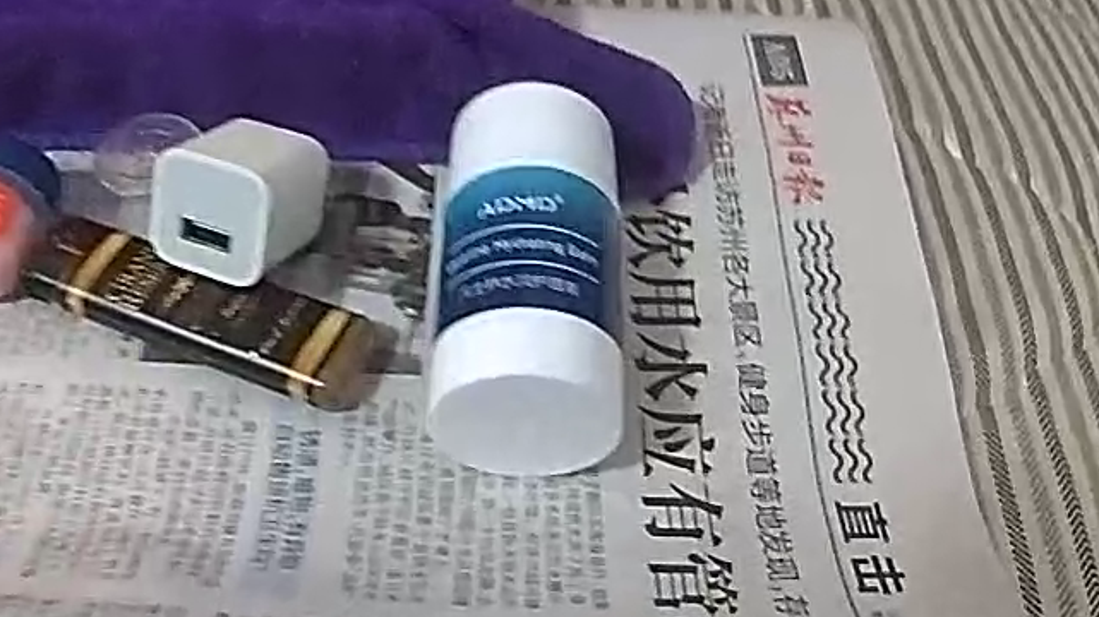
Could the gripper sweep through the whole left half of the photo and hit the dark gold-printed tube?

yes

From the viewpoint of someone looking back toward the camera, is the dark gold-printed tube on their left or right?

right

Reading the photo row by row from the bottom, which of the white charger cube at x=227, y=220 or the dark gold-printed tube would you reach first?

the dark gold-printed tube

Suppose I mirror this picture across its horizontal axis. Would the white charger cube at x=227, y=220 then appear on the left or right?

left

